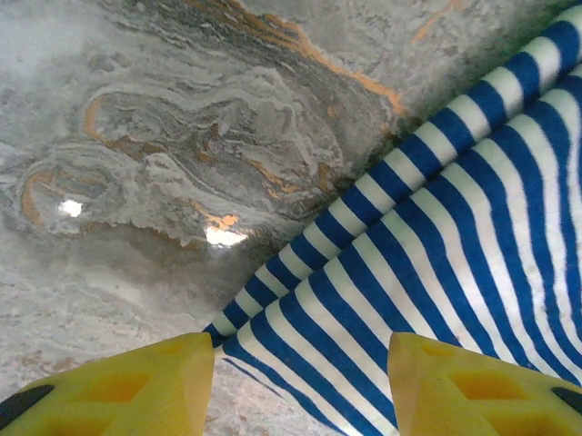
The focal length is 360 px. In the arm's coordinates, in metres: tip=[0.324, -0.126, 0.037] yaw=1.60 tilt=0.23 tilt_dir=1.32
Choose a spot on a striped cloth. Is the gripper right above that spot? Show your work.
Striped cloth: at (451, 245)
Where the gripper would land: (296, 336)
Gap right in the picture: about 0.041 m
Gap up in the picture: about 0.025 m
Picture right, in the arm's axes = (cos(yaw), sin(yaw)) = (cos(1.60), sin(1.60)) = (-0.029, 1.000)
Picture up, in the arm's axes = (-sin(yaw), cos(yaw)) = (-1.000, -0.029)
Move = gap right * picture right + gap up * picture up = 0.041 * (-0.029, 1.000) + 0.025 * (-1.000, -0.029) = (-0.026, 0.040) m
Target = tip + move = (0.324, -0.126) + (-0.026, 0.040) = (0.298, -0.086) m
Distance to move = sqrt((-0.026)^2 + 0.040^2) = 0.048 m
Lined up (within 0.02 m)? 0.048 >= 0.02, so no
